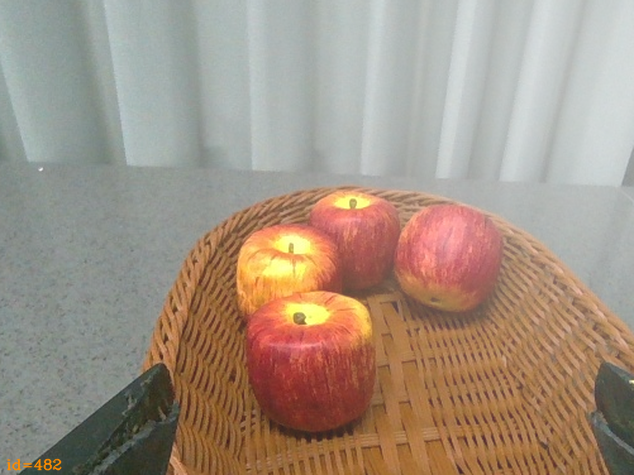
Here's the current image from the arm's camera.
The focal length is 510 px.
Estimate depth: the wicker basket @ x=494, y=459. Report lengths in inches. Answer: About 9.7 inches.
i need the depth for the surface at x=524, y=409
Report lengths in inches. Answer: About 10.9 inches.
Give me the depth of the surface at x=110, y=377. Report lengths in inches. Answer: About 12.4 inches.
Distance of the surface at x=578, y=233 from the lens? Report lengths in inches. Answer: About 20.3 inches.
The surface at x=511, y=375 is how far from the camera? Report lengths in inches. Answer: About 11.9 inches.
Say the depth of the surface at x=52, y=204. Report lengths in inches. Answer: About 21.8 inches.
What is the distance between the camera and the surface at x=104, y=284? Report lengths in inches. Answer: About 16.1 inches.
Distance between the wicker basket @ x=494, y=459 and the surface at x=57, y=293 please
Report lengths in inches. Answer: About 13.3 inches.
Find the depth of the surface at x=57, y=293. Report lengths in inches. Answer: About 15.7 inches.
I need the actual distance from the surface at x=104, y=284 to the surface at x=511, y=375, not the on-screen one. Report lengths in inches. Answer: About 12.4 inches.
